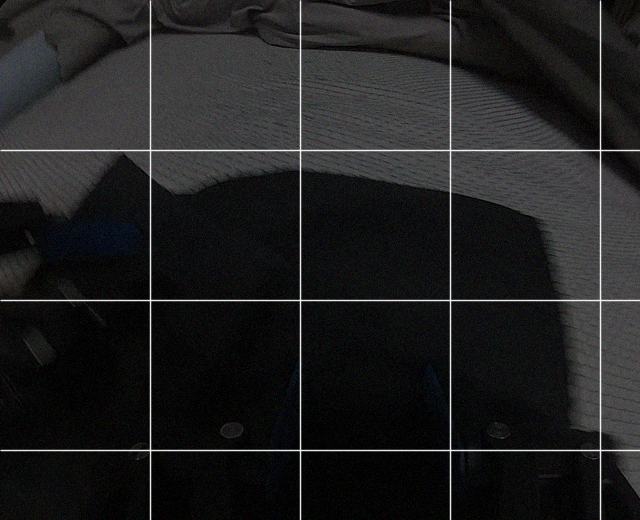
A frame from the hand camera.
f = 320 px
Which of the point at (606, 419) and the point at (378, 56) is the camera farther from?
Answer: the point at (378, 56)
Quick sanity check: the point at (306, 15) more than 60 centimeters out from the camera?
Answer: nope
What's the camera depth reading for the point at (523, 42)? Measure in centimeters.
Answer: 27.6 centimeters
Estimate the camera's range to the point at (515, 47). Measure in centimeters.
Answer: 30.8 centimeters
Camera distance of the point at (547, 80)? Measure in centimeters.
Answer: 30.7 centimeters
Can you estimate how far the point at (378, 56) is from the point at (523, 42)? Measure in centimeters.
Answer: 20.1 centimeters
